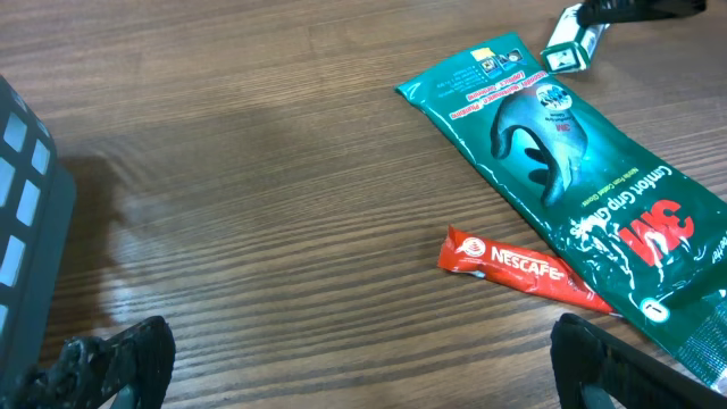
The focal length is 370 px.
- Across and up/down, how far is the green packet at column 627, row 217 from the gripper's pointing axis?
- right: 18.9 cm / down: 5.1 cm
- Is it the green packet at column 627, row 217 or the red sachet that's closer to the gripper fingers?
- the red sachet
